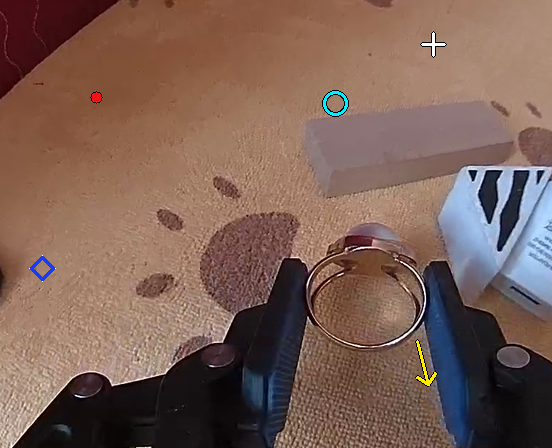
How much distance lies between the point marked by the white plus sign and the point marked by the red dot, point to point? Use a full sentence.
Between the point marked by the white plus sign and the point marked by the red dot, the distance is 195mm.
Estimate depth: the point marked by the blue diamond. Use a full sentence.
The point marked by the blue diamond appears at a camera distance of 141mm.
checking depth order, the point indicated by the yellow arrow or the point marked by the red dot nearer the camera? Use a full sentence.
Comparing the point indicated by the yellow arrow with the point marked by the red dot, the nearer to the camera is the point indicated by the yellow arrow.
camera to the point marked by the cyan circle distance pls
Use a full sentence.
The camera is separated from the point marked by the cyan circle by 200mm.
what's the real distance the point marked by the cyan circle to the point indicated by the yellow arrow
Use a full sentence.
The distance separating the point marked by the cyan circle and the point indicated by the yellow arrow is roughly 132mm.
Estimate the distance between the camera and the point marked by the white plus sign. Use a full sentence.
The distance between the camera and the point marked by the white plus sign comes out to 241mm.
